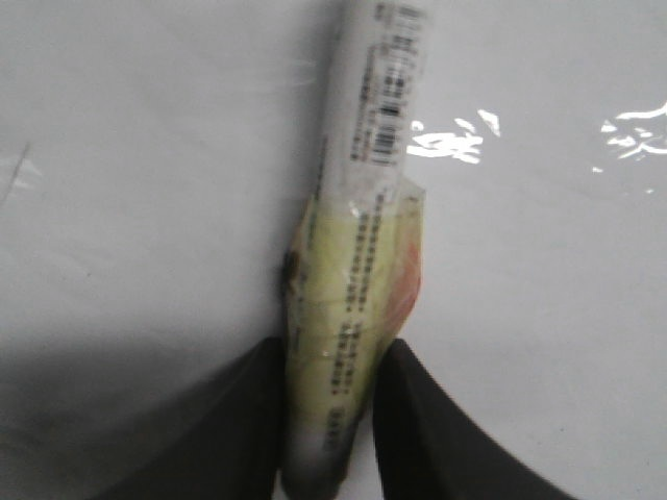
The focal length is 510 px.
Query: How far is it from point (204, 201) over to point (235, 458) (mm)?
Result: 52 millimetres
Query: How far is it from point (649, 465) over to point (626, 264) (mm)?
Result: 57 millimetres
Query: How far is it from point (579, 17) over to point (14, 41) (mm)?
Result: 108 millimetres
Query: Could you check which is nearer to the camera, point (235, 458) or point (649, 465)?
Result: point (235, 458)
